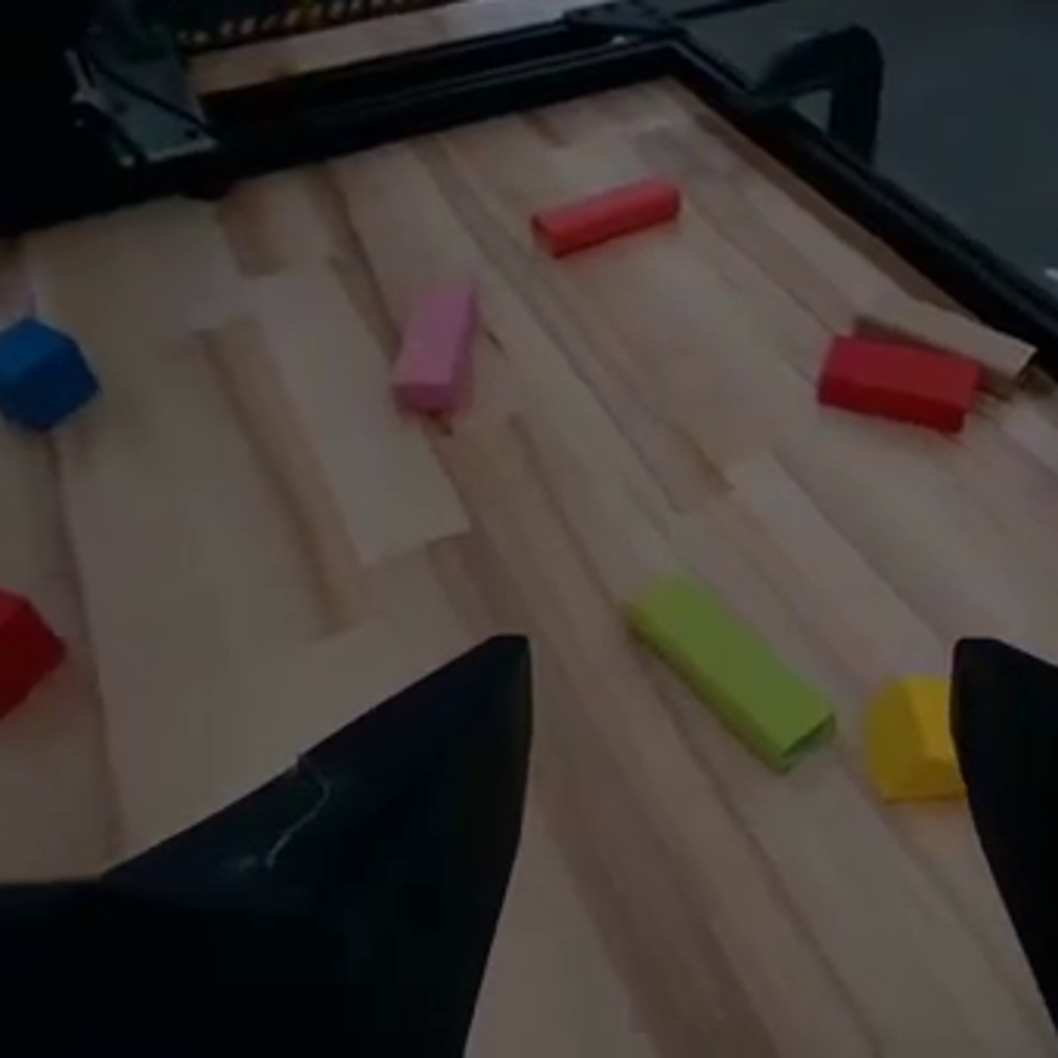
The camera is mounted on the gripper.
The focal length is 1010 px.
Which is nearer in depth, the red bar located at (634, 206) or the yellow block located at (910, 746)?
yellow block
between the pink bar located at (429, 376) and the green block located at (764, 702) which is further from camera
pink bar
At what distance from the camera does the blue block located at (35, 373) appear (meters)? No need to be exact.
0.40
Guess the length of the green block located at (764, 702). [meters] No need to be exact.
0.07
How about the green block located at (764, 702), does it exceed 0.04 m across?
no
